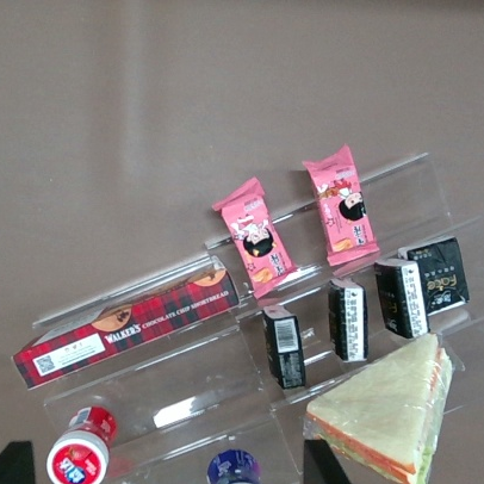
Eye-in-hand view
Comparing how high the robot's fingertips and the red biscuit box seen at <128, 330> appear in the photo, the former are lower.
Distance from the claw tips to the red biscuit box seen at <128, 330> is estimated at 12.7 inches.
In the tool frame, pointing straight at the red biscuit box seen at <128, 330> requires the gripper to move down.
